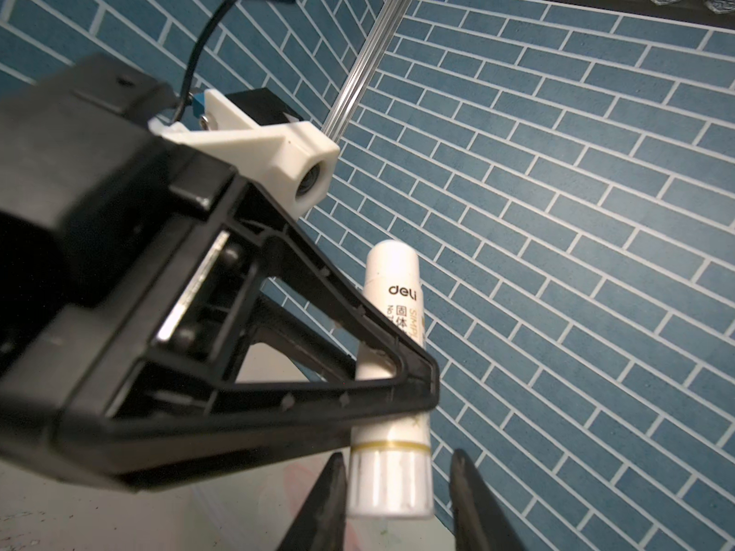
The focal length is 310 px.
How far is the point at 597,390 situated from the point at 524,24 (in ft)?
2.07

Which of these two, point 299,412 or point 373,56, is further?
point 373,56

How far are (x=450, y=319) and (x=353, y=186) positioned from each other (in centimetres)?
36.5

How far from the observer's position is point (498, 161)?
56.8 centimetres

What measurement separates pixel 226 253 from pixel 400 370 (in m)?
0.05

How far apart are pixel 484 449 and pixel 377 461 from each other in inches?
20.28

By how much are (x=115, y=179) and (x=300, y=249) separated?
4.4 centimetres

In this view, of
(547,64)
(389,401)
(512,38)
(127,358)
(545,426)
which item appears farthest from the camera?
(512,38)

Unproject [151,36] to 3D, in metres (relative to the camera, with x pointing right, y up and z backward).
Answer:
(-0.301, 0.314, -0.483)

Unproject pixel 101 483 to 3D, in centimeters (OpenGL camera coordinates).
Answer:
(-6.2, -4.6, -7.6)

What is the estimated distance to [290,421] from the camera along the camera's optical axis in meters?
0.07

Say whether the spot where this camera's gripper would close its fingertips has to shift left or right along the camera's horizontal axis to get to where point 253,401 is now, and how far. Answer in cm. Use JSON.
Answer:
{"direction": "left", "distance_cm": 3.1}

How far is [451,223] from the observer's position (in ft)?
1.95

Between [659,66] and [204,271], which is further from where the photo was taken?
[659,66]

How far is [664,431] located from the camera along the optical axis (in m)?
0.39

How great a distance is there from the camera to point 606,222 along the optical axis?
0.47m

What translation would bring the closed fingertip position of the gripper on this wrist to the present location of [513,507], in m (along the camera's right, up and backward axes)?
(0.227, -0.293, -0.372)

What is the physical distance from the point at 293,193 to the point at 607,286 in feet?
1.67

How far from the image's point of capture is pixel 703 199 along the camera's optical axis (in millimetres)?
409

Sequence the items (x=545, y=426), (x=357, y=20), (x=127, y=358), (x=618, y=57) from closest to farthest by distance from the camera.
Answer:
1. (x=127, y=358)
2. (x=545, y=426)
3. (x=618, y=57)
4. (x=357, y=20)

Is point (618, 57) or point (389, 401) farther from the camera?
point (618, 57)

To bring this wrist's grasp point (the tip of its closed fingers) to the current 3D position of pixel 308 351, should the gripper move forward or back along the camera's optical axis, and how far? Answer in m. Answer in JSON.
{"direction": "forward", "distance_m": 0.026}

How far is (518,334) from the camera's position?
502mm

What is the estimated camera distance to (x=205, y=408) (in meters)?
0.06

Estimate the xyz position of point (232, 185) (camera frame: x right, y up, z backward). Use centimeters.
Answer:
(-3.4, 2.1, -8.3)

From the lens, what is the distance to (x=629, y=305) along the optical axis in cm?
43.2

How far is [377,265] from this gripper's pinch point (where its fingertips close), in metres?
0.07
